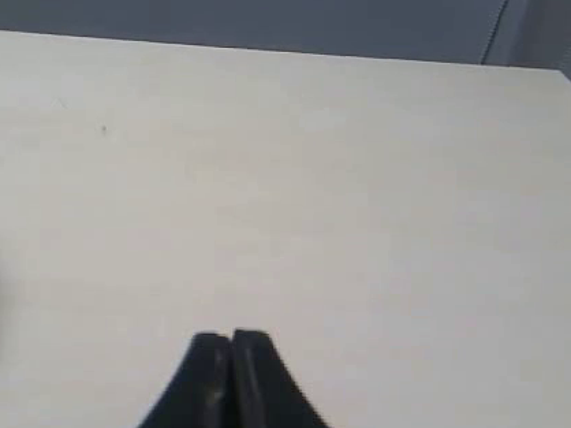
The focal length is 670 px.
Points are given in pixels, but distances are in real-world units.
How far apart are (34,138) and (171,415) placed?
0.443 m

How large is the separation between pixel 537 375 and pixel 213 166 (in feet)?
0.818

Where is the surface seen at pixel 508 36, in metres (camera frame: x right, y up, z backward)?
(0.331, 0.265, -1.034)

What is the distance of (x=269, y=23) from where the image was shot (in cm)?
97.4

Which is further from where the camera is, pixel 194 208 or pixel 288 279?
pixel 194 208

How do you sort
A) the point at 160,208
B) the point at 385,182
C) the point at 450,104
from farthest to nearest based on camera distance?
the point at 450,104 → the point at 385,182 → the point at 160,208

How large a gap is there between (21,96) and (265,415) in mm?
510

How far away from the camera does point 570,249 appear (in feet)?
1.520

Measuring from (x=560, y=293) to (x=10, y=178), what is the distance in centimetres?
35.9

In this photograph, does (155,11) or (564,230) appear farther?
(155,11)

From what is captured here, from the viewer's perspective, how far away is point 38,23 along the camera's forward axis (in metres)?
0.948

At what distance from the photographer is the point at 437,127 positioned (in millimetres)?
580

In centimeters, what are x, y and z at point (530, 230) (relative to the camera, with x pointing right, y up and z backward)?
(16.6, -1.1, -47.5)

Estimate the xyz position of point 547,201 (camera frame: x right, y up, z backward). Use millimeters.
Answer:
(188, 9, -506)

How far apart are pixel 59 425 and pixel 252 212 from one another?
0.193 metres

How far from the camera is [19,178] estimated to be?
0.445 metres

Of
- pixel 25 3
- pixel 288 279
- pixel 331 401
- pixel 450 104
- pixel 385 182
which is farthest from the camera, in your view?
pixel 25 3

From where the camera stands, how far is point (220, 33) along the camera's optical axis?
3.202 feet

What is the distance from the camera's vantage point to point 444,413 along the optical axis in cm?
33.9

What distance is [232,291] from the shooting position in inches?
15.19

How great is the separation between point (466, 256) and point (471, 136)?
0.550ft

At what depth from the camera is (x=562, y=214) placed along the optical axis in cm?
49.7

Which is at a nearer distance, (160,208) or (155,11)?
(160,208)
